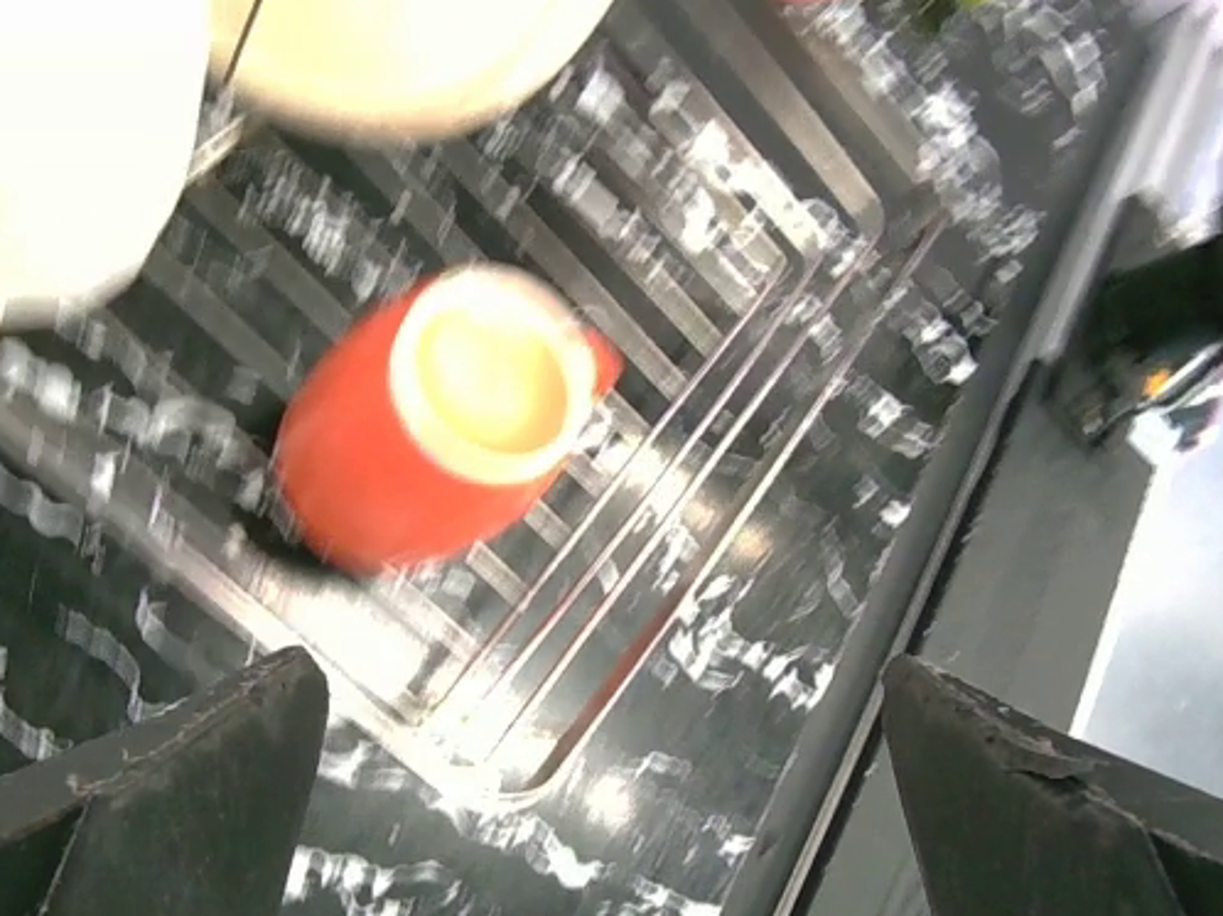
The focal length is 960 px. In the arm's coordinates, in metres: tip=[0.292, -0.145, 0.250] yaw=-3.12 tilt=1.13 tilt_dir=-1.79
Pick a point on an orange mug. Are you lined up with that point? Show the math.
Orange mug: at (433, 426)
Spot straight below the gripper: (315, 717)
Gap right in the picture ≈ 0.001 m
Gap up in the picture ≈ 0.072 m
Picture right, in the arm's axes = (cos(yaw), sin(yaw)) = (cos(-3.12), sin(-3.12)) = (-1.000, -0.022)
Picture up, in the arm's axes = (-sin(yaw), cos(yaw)) = (0.022, -1.000)
Move = gap right · picture right + gap up · picture up = 0.001 · (-1.000, -0.022) + 0.072 · (0.022, -1.000) = (0.001, -0.072) m
Target = tip + move = (0.292, -0.145) + (0.001, -0.072) = (0.293, -0.217) m
Length of the move = √(0.001² + (-0.072)²) = 0.072 m
Lined up (within 0.02 m)? 0.072 ≥ 0.02, so no
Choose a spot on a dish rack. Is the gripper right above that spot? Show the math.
Dish rack: at (740, 283)
Spot straight below the gripper: (315, 717)
Gap right in the picture ≈ 0.189 m
Gap up in the picture ≈ 0.219 m
Picture right, in the arm's axes = (cos(yaw), sin(yaw)) = (cos(-3.12), sin(-3.12)) = (-1.000, -0.022)
Picture up, in the arm's axes = (-sin(yaw), cos(yaw)) = (0.022, -1.000)
Move = gap right · picture right + gap up · picture up = 0.189 · (-1.000, -0.022) + 0.219 · (0.022, -1.000) = (-0.184, -0.223) m
Target = tip + move = (0.292, -0.145) + (-0.184, -0.223) = (0.108, -0.368) m
Length of the move = √((-0.184)² + (-0.223)²) = 0.289 m
Lined up (within 0.02 m)? 0.289 ≥ 0.02, so no
